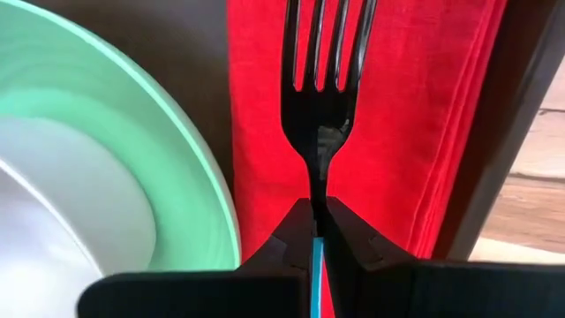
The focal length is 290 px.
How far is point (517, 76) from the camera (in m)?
0.111
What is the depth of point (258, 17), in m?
0.133
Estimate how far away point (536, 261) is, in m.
0.163
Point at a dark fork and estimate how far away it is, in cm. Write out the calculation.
Location: (316, 110)
Edges: (281, 105), (353, 119)
Size in pixels = √((353 - 281)² + (119 - 105)²) = 73 px
Real size ≈ 2.4 cm
Distance from the camera = focal length × real size / size in pixels = 290 × 2.4 / 73 = 9.5 cm
